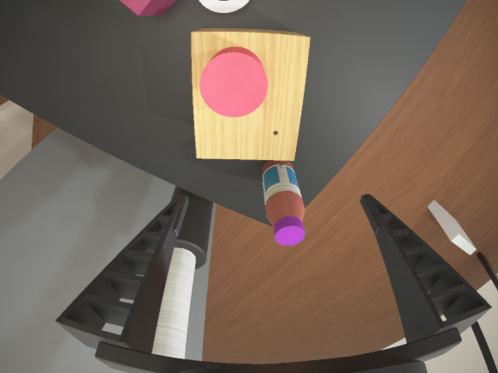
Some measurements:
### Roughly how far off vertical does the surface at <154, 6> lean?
Approximately 0 degrees.

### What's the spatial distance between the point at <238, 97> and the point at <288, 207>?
Approximately 129 mm.

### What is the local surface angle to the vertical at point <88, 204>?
Approximately 0 degrees.

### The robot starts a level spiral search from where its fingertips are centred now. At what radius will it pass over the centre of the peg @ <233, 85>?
Approximately 38 mm.

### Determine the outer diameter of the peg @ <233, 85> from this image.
Approximately 48 mm.

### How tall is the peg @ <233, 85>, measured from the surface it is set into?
Approximately 36 mm.

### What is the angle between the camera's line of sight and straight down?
Approximately 38 degrees.

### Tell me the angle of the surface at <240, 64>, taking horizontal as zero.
Approximately 0 degrees.

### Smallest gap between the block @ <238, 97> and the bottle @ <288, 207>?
Approximately 38 mm.

